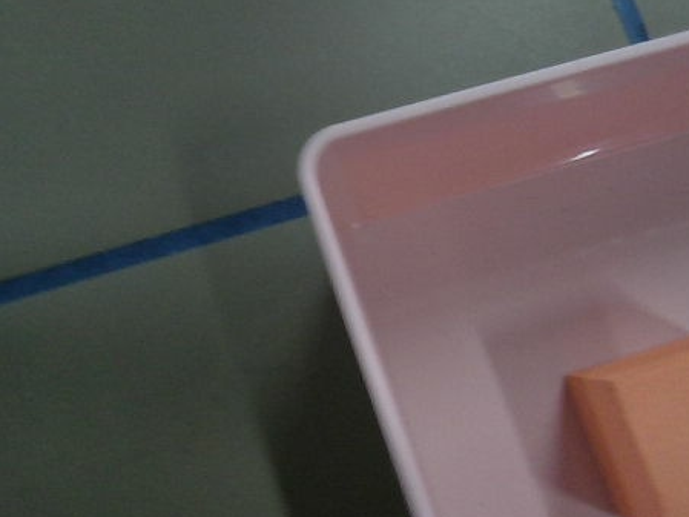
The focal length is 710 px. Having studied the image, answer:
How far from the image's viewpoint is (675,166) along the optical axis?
0.318 metres

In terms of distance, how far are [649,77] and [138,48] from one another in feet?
0.728

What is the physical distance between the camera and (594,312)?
0.309 m

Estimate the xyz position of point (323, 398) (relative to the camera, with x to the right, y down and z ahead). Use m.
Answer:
(-0.009, 0.060, 0.307)

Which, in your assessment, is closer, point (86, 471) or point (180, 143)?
point (86, 471)

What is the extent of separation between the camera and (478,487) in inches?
11.74

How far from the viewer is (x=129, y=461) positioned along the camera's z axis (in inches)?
12.00

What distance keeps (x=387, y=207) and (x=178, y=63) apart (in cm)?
12.0

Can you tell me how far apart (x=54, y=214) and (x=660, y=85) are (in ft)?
0.834

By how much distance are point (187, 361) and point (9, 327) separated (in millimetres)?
79

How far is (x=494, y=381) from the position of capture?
1.000 ft

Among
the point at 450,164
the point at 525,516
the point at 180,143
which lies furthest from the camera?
the point at 180,143

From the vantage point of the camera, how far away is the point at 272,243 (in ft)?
1.043

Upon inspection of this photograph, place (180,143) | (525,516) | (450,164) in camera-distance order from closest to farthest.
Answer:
(450,164) < (525,516) < (180,143)

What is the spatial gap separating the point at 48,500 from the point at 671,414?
0.250 meters

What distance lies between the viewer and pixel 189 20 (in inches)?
13.20

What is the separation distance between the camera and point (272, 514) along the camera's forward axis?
30.0 centimetres

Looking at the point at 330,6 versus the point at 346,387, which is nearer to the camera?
the point at 346,387

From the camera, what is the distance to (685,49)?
0.224 m

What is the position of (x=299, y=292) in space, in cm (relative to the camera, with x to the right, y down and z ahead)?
(-2.0, 1.5, 31.4)

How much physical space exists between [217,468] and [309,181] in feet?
0.489

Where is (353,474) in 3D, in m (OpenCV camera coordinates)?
(0.004, 0.092, 0.302)
